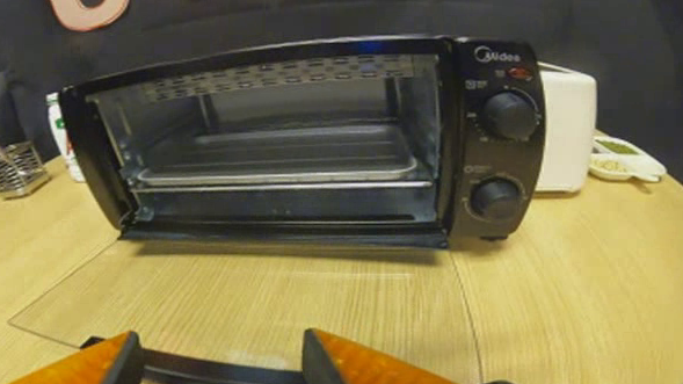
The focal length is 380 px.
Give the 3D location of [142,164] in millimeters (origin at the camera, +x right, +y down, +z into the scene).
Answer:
(-174, -30, 302)

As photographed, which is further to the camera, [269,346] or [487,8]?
[487,8]

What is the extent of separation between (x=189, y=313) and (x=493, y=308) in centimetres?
20.8

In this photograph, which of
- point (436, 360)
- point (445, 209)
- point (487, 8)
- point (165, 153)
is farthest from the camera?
point (487, 8)

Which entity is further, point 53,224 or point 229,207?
point 53,224

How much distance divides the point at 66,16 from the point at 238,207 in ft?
2.80

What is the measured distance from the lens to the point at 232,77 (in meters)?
0.23

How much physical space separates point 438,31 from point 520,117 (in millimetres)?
550

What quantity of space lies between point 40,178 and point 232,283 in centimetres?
59.9

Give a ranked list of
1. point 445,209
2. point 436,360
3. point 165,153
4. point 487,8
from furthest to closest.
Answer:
1. point 487,8
2. point 165,153
3. point 445,209
4. point 436,360

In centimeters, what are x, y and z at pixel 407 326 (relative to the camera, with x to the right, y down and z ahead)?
(4.6, 9.2, 22.0)

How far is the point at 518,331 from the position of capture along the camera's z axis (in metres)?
0.21

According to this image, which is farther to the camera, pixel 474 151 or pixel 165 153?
pixel 165 153

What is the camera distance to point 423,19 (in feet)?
2.13

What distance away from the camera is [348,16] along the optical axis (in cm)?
66.1

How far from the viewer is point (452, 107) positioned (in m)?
0.22

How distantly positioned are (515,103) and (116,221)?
0.32 meters

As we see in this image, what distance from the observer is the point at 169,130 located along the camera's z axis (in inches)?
14.37

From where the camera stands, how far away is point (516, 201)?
242 mm

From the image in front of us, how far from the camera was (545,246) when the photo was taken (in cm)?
28.3

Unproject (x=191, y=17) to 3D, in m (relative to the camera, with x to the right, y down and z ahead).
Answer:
(-0.282, -0.426, 0.675)

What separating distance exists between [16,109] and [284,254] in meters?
1.14

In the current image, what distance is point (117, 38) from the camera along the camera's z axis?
705 mm
